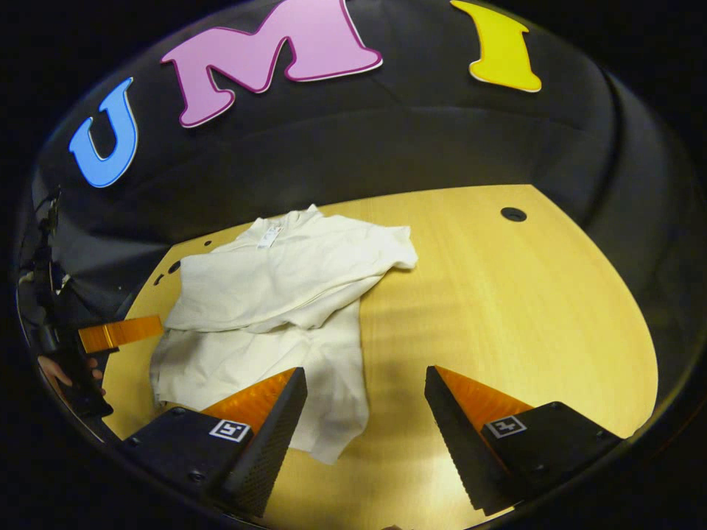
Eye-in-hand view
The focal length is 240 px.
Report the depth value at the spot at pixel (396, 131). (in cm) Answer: about 37.1 cm
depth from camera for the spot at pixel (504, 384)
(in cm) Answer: about 18.5 cm
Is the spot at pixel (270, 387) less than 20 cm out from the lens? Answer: yes
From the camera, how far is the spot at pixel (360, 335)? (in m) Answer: about 0.277 m
